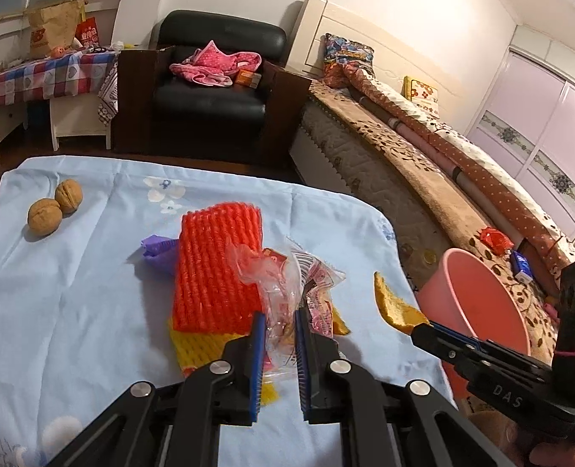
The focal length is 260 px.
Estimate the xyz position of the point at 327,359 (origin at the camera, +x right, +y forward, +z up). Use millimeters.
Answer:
(14, 78, -42)

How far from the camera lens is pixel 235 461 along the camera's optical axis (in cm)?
11.2

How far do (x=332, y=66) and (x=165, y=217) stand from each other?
1.596m

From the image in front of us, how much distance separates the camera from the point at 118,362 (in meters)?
0.131

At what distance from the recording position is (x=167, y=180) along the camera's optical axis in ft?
0.846

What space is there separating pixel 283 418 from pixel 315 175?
1041 mm

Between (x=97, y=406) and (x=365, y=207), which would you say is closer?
(x=97, y=406)

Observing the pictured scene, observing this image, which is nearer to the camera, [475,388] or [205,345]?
[475,388]

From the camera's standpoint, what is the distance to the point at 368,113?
1.049 metres

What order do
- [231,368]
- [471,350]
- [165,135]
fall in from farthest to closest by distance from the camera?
[165,135] → [471,350] → [231,368]

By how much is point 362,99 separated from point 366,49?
25.64 inches

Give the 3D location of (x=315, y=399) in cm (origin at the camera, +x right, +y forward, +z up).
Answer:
(0.8, 6.3, -4.7)

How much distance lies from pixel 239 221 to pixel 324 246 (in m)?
0.146

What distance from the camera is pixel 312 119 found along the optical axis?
114.5 cm

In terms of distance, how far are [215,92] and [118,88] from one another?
18.29 inches

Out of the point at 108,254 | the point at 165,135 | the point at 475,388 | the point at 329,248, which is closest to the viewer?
the point at 475,388

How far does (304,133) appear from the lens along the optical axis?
1.217m

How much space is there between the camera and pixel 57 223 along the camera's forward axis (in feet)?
0.565

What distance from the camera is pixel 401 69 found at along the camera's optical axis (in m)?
1.652

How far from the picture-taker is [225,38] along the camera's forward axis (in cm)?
120.5

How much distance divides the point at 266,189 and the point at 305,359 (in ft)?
0.818

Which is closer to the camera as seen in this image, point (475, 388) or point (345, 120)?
point (475, 388)

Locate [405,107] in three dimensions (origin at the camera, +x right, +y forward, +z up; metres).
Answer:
(0.513, 0.954, 0.554)
